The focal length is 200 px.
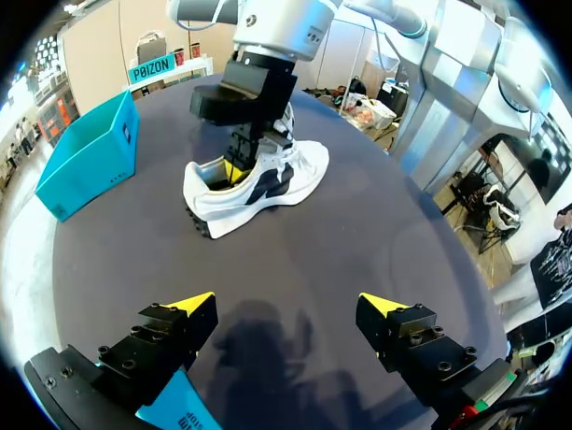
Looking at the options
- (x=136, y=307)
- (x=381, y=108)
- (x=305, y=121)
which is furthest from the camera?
(x=381, y=108)

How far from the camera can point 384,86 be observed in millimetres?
1929

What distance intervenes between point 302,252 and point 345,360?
186mm

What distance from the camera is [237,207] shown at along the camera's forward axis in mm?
293

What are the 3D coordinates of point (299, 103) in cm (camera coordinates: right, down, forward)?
(4.5, -39.4, 61.7)

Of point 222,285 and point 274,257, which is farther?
point 274,257

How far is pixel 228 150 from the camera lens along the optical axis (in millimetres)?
267

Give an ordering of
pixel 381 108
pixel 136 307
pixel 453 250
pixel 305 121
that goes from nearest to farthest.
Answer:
pixel 136 307
pixel 453 250
pixel 305 121
pixel 381 108

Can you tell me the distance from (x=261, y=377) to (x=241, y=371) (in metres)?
0.03

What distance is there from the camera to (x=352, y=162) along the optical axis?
457mm

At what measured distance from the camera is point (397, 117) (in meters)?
2.08

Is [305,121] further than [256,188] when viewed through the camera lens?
Yes

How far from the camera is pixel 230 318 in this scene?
0.24 metres

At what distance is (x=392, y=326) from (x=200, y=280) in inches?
10.88

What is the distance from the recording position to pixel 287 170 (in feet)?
1.05

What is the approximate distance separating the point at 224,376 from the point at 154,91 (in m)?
1.92

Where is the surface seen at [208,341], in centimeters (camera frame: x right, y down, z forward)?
(-11.0, 17.7, 22.1)

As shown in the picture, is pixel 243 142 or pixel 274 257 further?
pixel 274 257

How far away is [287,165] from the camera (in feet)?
1.04

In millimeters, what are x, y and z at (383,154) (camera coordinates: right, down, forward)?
(280, -175, 499)

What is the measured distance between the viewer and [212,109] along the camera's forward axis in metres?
0.15

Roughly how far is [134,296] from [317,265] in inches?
12.34

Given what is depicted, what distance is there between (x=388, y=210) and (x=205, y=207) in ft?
1.16
